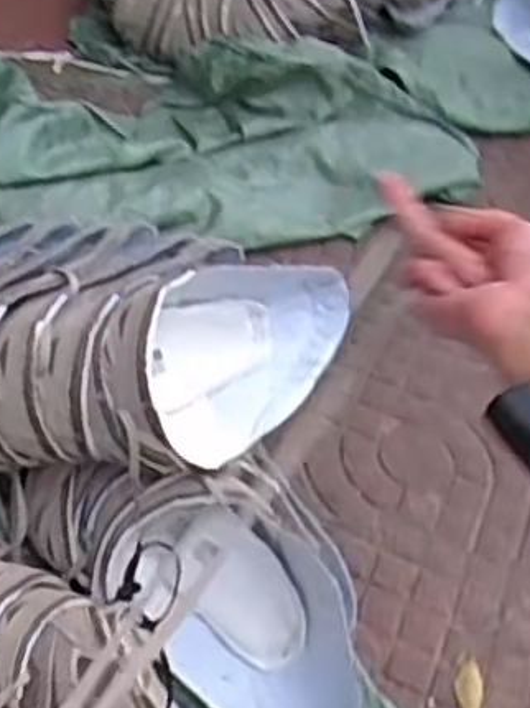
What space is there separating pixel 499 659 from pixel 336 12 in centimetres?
90.2

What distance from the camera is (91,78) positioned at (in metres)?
1.44

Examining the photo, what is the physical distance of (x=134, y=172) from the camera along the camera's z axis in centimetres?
123.2

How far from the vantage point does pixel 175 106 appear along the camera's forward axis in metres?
1.40

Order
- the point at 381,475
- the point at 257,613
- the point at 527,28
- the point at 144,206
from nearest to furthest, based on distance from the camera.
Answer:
the point at 257,613 < the point at 381,475 < the point at 144,206 < the point at 527,28

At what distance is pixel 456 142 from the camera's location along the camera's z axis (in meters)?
1.37

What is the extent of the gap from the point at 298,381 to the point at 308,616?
200mm

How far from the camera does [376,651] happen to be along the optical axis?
94.1 cm

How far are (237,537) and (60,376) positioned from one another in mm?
203

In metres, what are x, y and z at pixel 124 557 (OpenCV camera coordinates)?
(-0.115, 0.164, 0.825)

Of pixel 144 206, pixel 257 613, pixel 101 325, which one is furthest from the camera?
pixel 144 206

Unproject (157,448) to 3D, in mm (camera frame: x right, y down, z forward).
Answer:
(-83, 72, 770)

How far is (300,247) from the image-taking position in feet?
4.12

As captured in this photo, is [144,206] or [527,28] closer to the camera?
[144,206]

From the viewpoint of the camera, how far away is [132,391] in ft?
2.47

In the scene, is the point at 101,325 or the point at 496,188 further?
the point at 496,188

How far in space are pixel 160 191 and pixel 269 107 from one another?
260 mm

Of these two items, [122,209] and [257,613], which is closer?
[257,613]

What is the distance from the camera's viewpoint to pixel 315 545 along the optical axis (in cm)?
84.1

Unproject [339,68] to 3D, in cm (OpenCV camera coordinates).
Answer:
(10.5, -40.0, 138.8)

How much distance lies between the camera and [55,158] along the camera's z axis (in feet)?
3.86

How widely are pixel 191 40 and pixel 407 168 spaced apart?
35.3 centimetres

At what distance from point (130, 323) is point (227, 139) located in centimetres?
63.0
